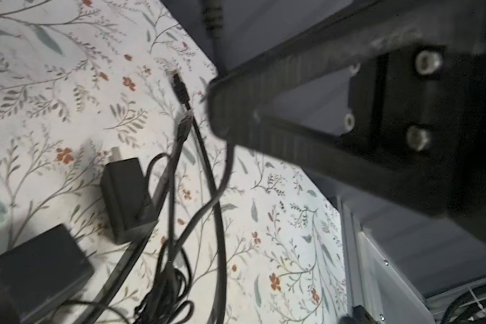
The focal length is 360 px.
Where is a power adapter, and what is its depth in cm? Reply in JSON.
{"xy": [28, 280], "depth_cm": 18.4}
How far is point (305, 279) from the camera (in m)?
0.43
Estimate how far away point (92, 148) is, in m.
0.30
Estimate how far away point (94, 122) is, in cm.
31.7
